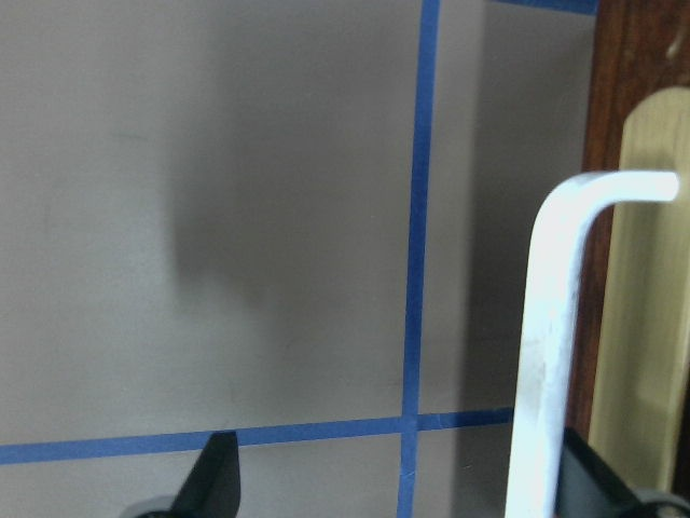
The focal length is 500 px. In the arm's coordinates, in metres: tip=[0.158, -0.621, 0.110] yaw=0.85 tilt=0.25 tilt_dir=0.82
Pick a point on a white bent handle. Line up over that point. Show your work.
White bent handle: at (571, 207)
Going straight down, the gripper lands at: (319, 343)
Error right in the image: about 0.043 m
Error up in the image: about 0.074 m
Image right, in the arm's axes = (cos(yaw), sin(yaw)) = (cos(0.85), sin(0.85)) = (0.660, 0.751)
Image up, in the arm's axes = (-sin(yaw), cos(yaw)) = (-0.751, 0.660)
Move = error right * image right + error up * image up = 0.043 * (0.660, 0.751) + 0.074 * (-0.751, 0.660) = (-0.027, 0.081) m
New position = tip + move = (0.158, -0.621) + (-0.027, 0.081) = (0.131, -0.540) m
Length of the move = sqrt((-0.027)^2 + 0.081^2) = 0.085 m
Lined up before the move (within 0.02 m)? 0.085 >= 0.02, so no
